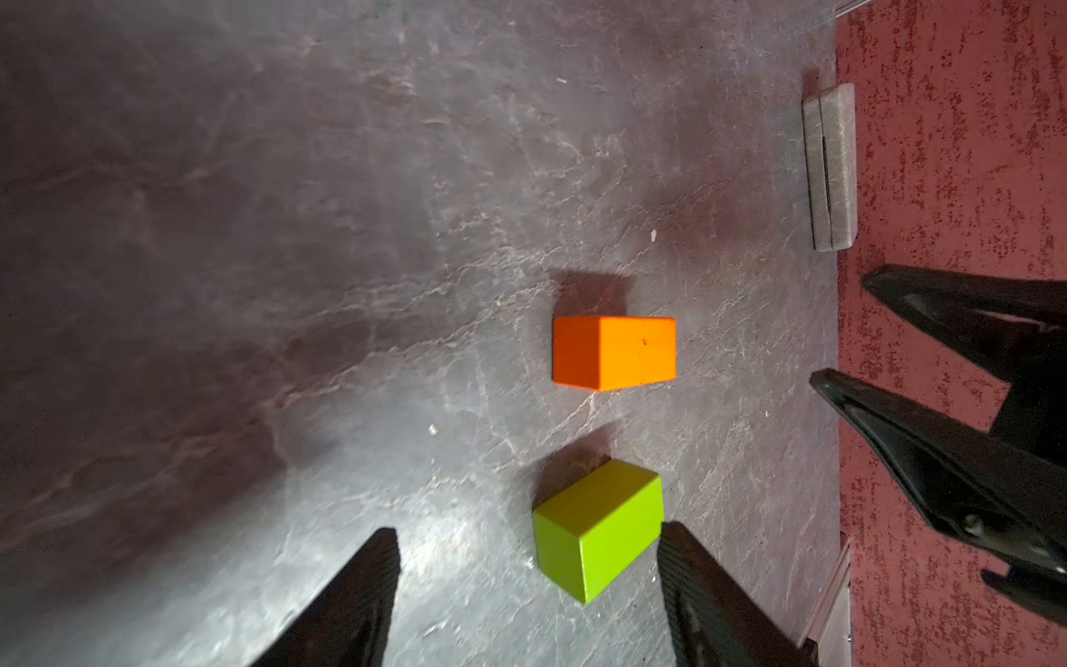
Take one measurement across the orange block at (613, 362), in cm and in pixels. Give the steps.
True size: about 3.0 cm
Edges: (613, 390), (614, 316)
Size in pixels = sqrt((614 - 613)^2 + (390 - 316)^2) = 74 px
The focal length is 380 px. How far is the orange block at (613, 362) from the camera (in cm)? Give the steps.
Distance from the camera = focal length * true size / size in pixels = 380 * 3.0 / 74 = 15.4 cm
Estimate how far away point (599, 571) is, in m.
0.16
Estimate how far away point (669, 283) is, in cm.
24.3
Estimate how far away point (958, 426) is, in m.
0.12
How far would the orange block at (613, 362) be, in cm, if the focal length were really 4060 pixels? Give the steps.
Distance from the camera = focal length * true size / size in pixels = 4060 * 3.0 / 74 = 164.6 cm
